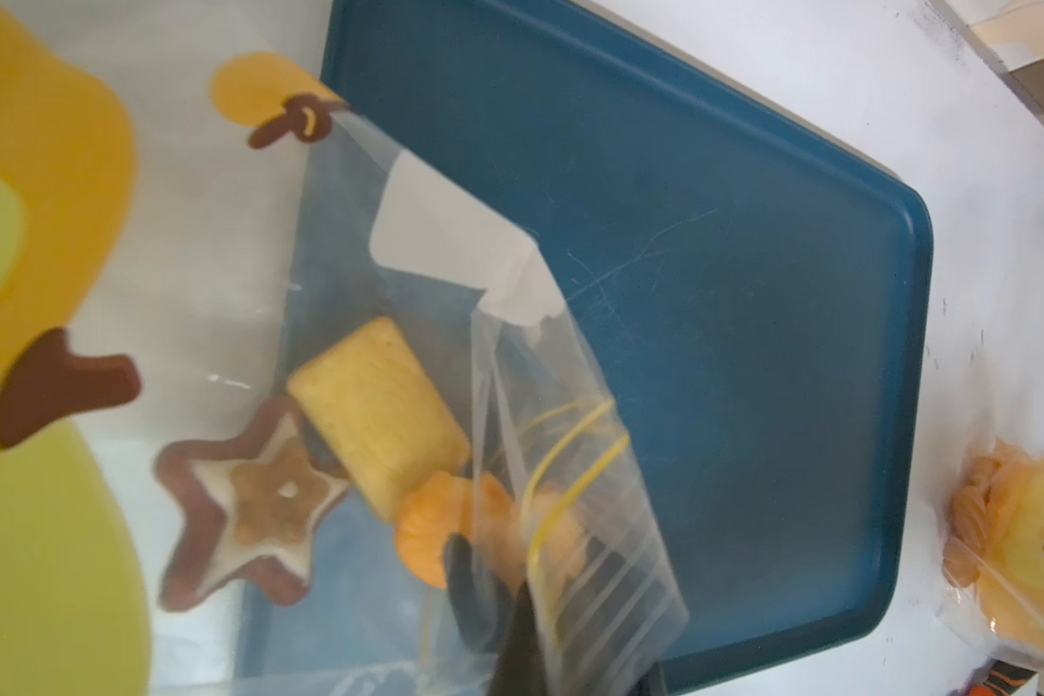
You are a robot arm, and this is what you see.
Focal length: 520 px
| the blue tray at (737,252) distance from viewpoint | 0.262 meters. |
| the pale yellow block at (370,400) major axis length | 0.046 meters. |
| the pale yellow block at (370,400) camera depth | 0.153 meters. |
